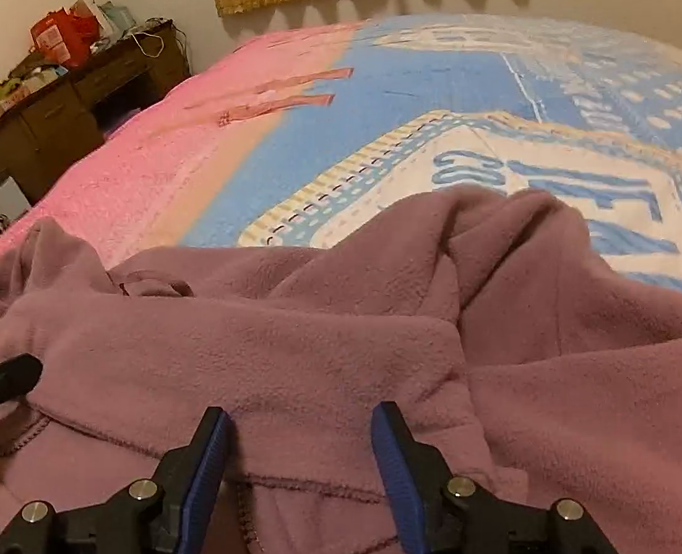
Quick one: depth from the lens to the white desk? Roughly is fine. I'd need a view that shows the white desk, and this one doesn't.
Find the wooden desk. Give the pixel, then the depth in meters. (60,121), 1.08 m
